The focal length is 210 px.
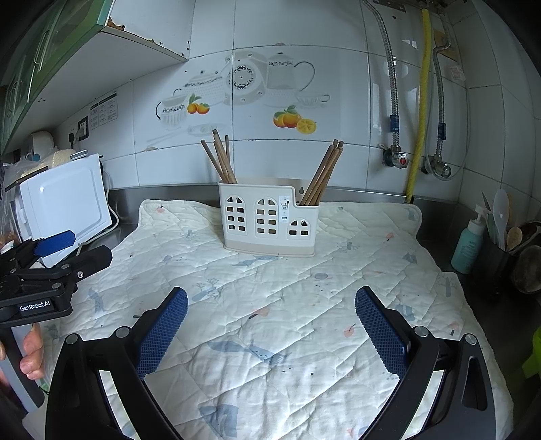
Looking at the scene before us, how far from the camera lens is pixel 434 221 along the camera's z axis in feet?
1.460

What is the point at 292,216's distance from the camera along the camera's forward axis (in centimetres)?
38.1

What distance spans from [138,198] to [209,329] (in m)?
0.517

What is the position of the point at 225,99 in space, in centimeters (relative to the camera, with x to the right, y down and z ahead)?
(-10.7, -31.9, 42.6)

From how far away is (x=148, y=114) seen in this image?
0.457 meters

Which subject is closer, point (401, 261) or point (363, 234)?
point (401, 261)

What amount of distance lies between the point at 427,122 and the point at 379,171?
191 mm

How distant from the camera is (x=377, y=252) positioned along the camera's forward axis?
41.6cm

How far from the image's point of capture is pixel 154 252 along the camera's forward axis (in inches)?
16.50

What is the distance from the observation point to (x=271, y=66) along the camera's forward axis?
378 mm

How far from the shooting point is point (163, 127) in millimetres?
472

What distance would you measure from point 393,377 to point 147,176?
721mm

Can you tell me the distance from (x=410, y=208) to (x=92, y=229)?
0.891 meters

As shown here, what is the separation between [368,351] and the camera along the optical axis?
8.11 inches

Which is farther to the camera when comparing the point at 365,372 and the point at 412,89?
the point at 412,89

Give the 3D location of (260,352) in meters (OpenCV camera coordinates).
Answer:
(-0.011, 0.146, 0.219)

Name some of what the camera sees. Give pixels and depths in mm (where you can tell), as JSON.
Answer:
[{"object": "quilted mat", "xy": [271, 305], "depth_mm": 293}, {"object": "cream utensil holder", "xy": [269, 220], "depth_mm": 390}, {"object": "teal pump bottle", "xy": [468, 247]}, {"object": "white appliance", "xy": [64, 203]}]
